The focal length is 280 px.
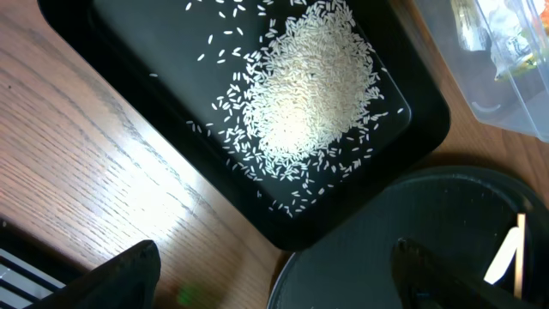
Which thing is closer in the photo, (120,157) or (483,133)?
(120,157)

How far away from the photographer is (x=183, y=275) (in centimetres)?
29.0

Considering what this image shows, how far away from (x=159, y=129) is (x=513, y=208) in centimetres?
39.2

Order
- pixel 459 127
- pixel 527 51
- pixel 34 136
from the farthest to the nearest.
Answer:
pixel 459 127, pixel 34 136, pixel 527 51

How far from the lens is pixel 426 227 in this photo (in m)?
0.31

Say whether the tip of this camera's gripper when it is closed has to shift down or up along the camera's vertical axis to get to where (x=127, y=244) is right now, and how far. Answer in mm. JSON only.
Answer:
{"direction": "down", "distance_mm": 53}

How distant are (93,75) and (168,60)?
61 mm

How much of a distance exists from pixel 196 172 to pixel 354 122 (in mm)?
155

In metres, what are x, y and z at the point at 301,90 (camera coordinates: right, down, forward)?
(0.021, -0.057, 0.249)

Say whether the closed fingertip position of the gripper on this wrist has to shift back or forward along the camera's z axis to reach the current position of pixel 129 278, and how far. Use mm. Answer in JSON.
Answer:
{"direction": "back", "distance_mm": 19}

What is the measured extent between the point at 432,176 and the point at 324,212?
123 mm

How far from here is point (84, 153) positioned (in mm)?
238

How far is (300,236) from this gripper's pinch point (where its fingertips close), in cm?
18.9

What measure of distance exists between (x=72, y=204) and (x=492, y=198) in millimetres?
434

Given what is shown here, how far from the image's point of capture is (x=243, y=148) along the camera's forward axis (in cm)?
25.6

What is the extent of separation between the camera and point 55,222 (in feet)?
0.83

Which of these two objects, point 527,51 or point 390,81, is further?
point 390,81

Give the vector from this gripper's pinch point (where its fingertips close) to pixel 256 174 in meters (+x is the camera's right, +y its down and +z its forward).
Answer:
(-0.019, -0.015, 0.171)

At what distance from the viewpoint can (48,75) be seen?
0.22m

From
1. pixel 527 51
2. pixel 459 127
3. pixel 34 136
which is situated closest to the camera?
pixel 527 51

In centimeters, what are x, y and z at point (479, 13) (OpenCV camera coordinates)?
(15.8, -11.1, 21.6)

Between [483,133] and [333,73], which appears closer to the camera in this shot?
[333,73]

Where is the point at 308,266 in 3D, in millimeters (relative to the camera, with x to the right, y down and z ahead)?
(33, 122, 304)

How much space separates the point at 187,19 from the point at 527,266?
0.48 m

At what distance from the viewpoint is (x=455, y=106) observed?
0.28 metres

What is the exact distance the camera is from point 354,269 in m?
0.31

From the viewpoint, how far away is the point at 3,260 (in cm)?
23.6
